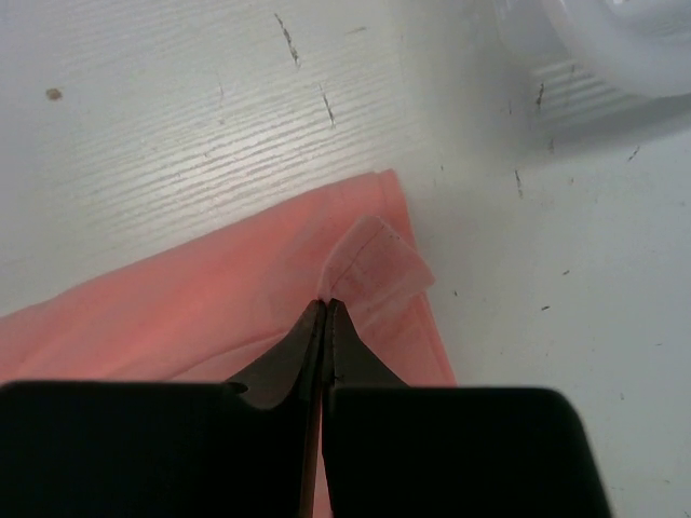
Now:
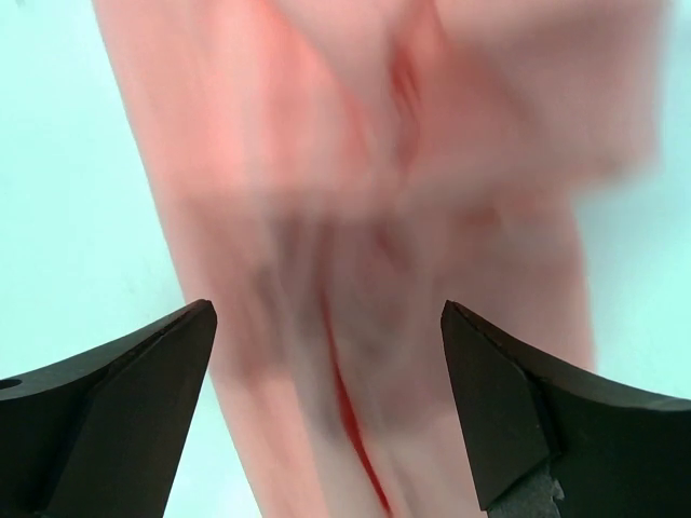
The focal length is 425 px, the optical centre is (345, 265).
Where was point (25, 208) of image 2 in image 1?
out of view
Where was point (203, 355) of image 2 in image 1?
on the gripper
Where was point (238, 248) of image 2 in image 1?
out of view
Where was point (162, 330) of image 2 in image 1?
on the gripper
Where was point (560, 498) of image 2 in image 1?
on the gripper
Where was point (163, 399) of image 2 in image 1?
on the gripper
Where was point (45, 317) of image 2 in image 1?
out of view
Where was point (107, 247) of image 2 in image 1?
out of view
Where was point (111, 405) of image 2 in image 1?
on the gripper
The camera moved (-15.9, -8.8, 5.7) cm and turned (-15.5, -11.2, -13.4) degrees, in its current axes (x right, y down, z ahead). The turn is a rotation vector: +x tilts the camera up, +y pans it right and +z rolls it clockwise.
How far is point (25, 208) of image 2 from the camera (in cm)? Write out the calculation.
Match in image 1: out of view, so can't triangulate
Depth: about 18.5 cm
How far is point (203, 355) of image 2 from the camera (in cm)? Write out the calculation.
Match in image 1: it moves with the camera, so can't triangulate
Depth: about 14.0 cm
